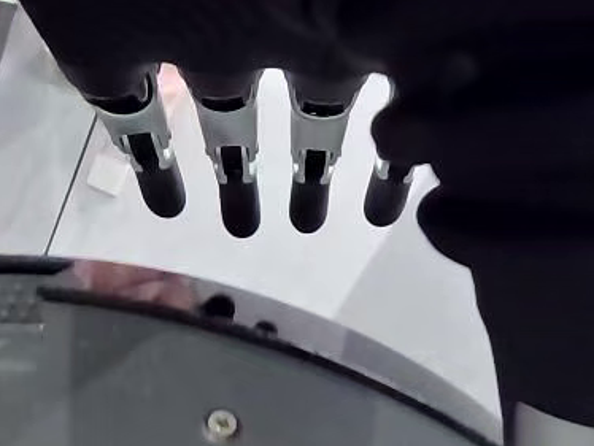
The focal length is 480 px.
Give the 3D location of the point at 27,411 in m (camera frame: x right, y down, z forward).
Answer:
(-0.077, 0.054, 0.134)

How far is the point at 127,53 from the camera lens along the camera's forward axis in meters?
0.093

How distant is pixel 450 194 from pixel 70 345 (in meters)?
0.113

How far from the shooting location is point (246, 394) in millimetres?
132

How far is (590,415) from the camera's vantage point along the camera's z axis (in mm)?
66

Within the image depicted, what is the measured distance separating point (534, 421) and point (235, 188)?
0.452ft

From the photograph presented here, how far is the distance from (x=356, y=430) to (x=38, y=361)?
9.2 centimetres

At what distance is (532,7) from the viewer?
0.171 ft

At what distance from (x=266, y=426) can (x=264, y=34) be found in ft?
0.344

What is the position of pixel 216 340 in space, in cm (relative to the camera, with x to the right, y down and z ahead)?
(-2.3, 3.3, 13.1)

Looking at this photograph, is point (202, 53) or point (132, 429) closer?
point (202, 53)

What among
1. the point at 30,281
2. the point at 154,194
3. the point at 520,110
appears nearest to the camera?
the point at 520,110

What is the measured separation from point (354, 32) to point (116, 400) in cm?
11.8

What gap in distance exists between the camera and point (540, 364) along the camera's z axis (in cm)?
6.6

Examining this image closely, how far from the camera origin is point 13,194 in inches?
46.95

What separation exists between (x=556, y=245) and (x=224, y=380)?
10.1 centimetres

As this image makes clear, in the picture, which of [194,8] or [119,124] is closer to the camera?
[194,8]

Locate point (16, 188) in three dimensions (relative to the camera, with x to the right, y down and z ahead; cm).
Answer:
(-66.4, -7.4, 119.0)

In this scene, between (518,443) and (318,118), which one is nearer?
(518,443)

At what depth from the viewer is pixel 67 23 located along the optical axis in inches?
3.38

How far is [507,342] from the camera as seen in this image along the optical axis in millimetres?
70

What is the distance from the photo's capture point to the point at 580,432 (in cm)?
6.9

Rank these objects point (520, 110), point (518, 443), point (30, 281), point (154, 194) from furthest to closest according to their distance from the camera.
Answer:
1. point (154, 194)
2. point (30, 281)
3. point (518, 443)
4. point (520, 110)
